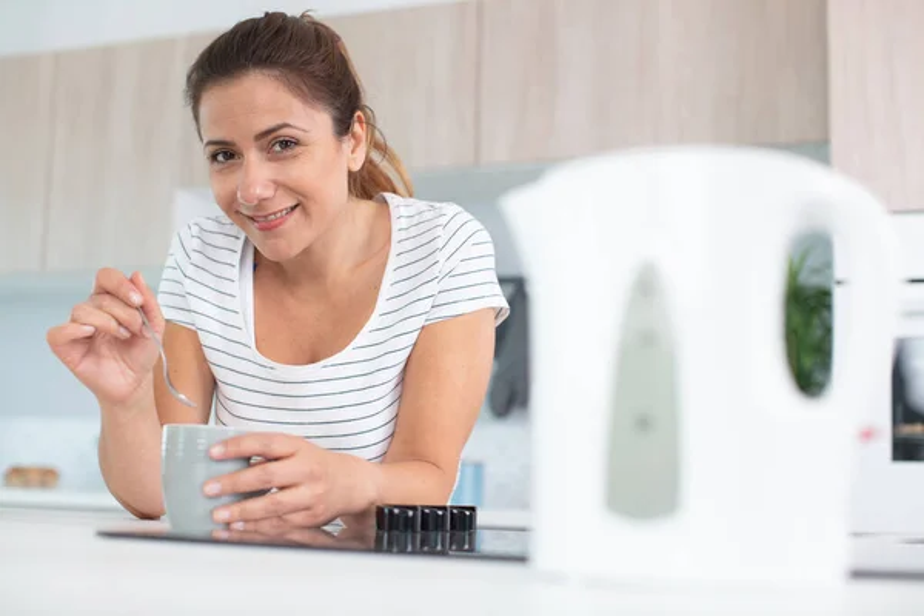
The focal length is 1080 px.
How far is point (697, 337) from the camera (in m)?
0.453
